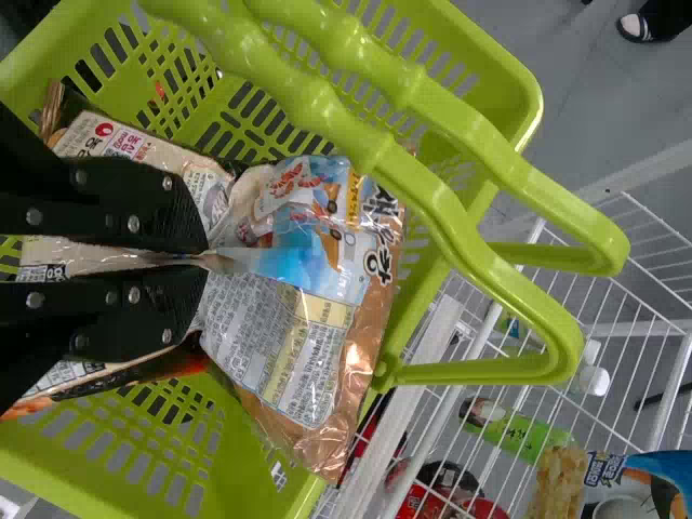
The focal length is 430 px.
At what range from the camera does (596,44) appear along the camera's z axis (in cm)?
164.7

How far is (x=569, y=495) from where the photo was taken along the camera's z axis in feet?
1.340

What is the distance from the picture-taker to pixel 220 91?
41.1 cm

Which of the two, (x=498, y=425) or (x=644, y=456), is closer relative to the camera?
(x=644, y=456)

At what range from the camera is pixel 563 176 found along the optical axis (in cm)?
150.5

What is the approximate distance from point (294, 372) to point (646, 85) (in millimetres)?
2075

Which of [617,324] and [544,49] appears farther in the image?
[544,49]

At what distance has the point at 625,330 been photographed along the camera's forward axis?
648 mm

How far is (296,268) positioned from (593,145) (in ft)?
5.735

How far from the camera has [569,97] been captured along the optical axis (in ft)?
5.151

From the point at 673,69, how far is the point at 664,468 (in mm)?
1960

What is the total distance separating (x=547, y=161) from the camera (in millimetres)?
1495

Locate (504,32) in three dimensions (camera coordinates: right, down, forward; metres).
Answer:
(0.561, -0.822, 1.546)

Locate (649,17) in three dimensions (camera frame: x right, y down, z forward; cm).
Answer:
(117.5, -94.4, 166.5)

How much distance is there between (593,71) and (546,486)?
5.513ft

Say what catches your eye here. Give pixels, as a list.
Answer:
- snack bag (288,350)

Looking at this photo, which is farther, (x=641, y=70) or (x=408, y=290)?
(x=641, y=70)

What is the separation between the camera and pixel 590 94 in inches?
62.93
